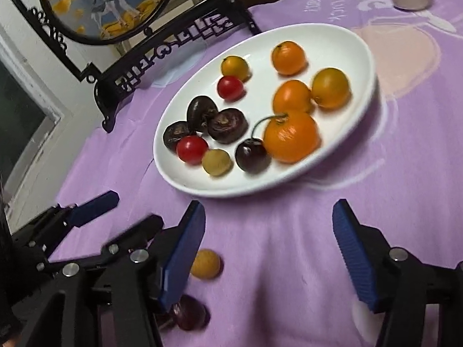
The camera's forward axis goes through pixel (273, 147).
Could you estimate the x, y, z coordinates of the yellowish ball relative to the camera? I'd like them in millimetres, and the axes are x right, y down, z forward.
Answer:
(-49, 93, 172)
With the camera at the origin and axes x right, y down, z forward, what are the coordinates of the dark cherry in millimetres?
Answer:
(-15, 12, 208)
